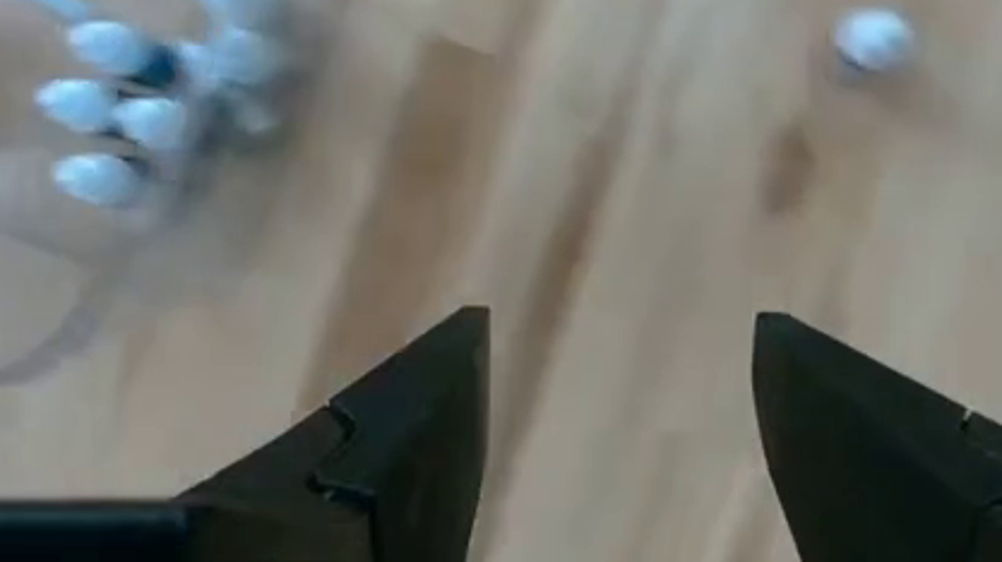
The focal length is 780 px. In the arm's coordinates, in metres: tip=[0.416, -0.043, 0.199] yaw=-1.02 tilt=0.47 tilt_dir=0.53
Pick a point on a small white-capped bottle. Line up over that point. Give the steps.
Small white-capped bottle: at (873, 37)
Going straight down, the gripper lands at: (590, 326)
Offset right in the picture ≈ 0.093 m
Offset up in the picture ≈ 0.096 m
Picture right, in the arm's axes = (cos(yaw), sin(yaw)) = (cos(-1.02), sin(-1.02)) = (0.523, -0.852)
Picture up, in the arm's axes = (-sin(yaw), cos(yaw)) = (0.852, 0.523)
Move = offset right × picture right + offset up × picture up = 0.093 × (0.523, -0.852) + 0.096 × (0.852, 0.523) = (0.130, -0.029) m
New position = tip + move = (0.416, -0.043) + (0.130, -0.029) = (0.546, -0.072) m
Distance to move = √(0.130² + (-0.029)²) = 0.133 m
Lined up to begin with (within 0.02 m)? 0.133 ≥ 0.02, so no
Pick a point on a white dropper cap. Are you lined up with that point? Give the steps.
White dropper cap: at (75, 102)
Going straight down, the gripper lands at: (590, 326)
Offset right in the picture ≈ -0.179 m
Offset up in the picture ≈ 0.077 m
Picture right, in the arm's axes = (cos(yaw), sin(yaw)) = (cos(-1.02), sin(-1.02)) = (0.523, -0.852)
Picture up, in the arm's axes = (-sin(yaw), cos(yaw)) = (0.852, 0.523)
Move = offset right × picture right + offset up × picture up = -0.179 × (0.523, -0.852) + 0.077 × (0.852, 0.523) = (-0.028, 0.193) m
New position = tip + move = (0.416, -0.043) + (-0.028, 0.193) = (0.388, 0.150) m
Distance to move = √((-0.028)² + 0.193²) = 0.195 m
Lined up (within 0.02 m)? 0.195 ≥ 0.02, so no
